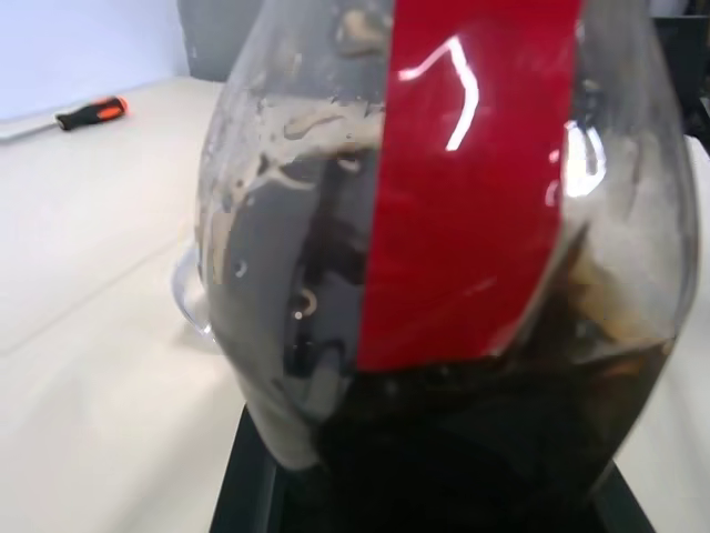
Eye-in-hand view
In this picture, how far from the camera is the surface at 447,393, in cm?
8.1
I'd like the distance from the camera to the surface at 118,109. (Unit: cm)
57.3
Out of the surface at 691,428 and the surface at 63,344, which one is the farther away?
surface at 63,344
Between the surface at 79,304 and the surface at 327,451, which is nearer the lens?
surface at 327,451
